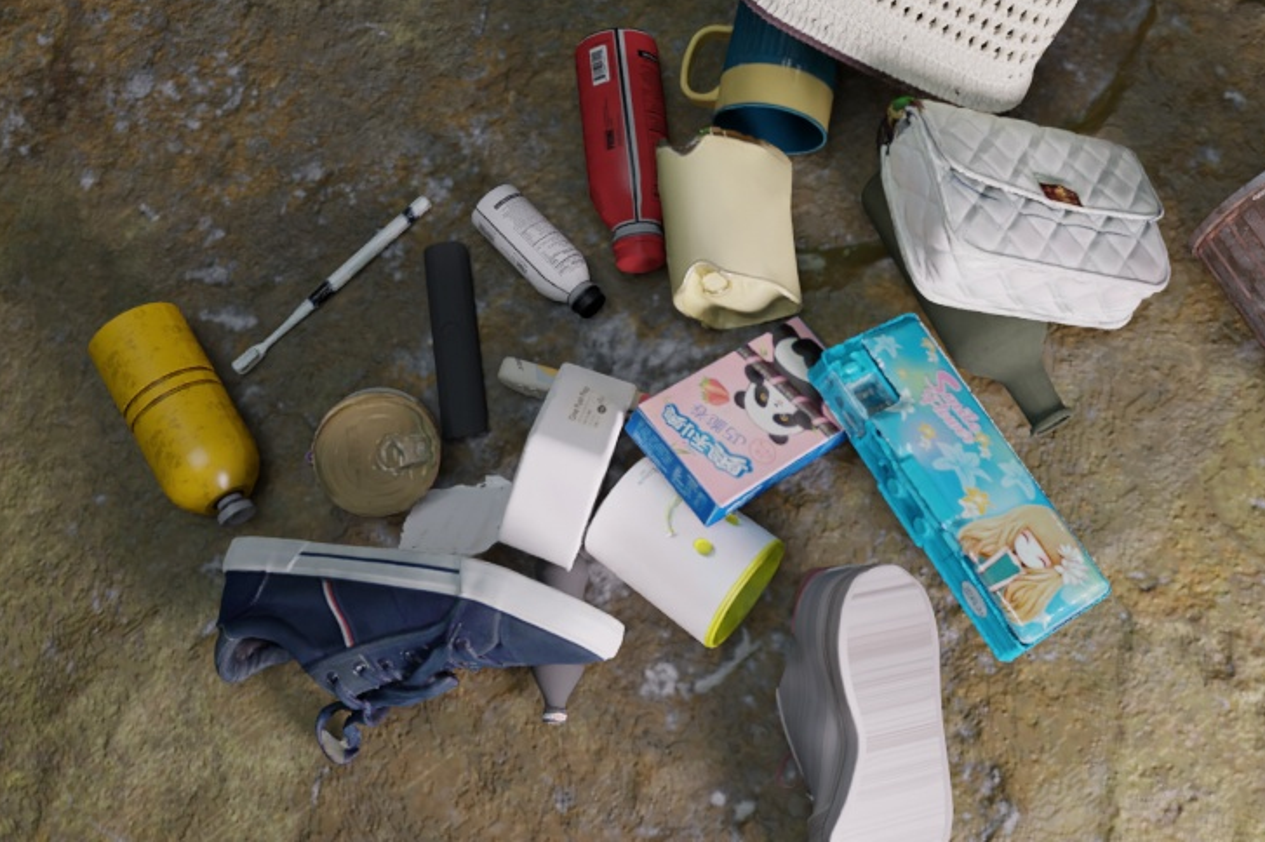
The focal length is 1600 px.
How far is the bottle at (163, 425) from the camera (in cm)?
112.6
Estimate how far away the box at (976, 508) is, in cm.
104.3
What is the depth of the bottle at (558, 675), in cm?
106.1
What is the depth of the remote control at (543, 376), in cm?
111.3
